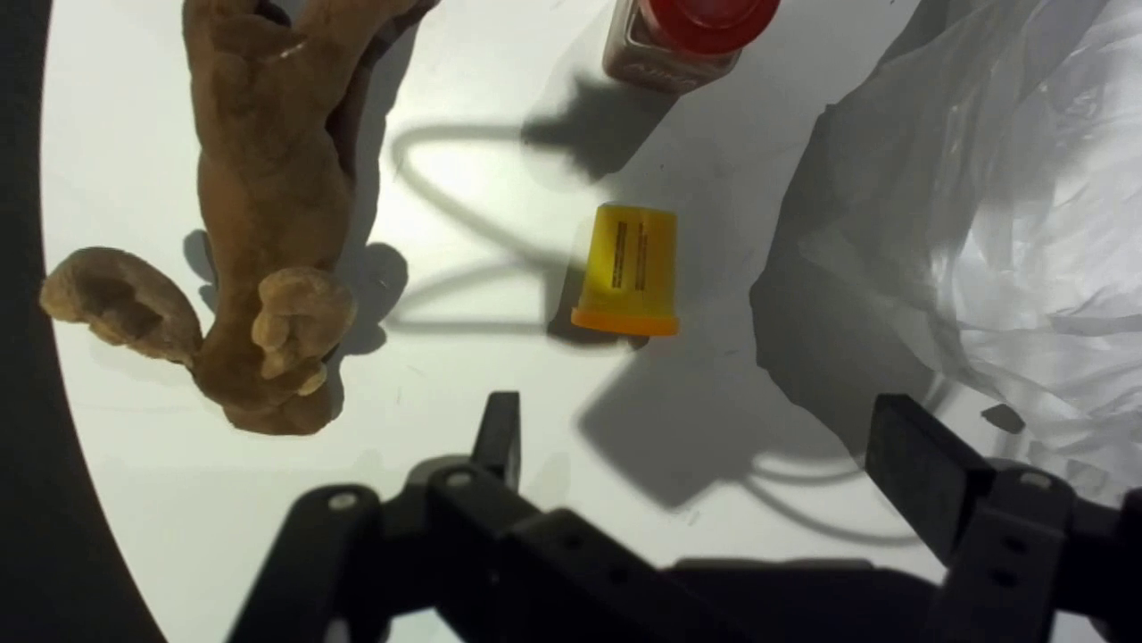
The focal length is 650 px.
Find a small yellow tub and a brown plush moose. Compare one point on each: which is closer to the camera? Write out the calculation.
Small yellow tub: at (633, 267), depth ≈ 30.1 cm
Brown plush moose: at (272, 169), depth ≈ 23.1 cm
Comparison: 23.1 < 30.1
Closer: brown plush moose
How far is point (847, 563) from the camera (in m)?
0.386
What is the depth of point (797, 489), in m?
0.370
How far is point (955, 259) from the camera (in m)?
0.254
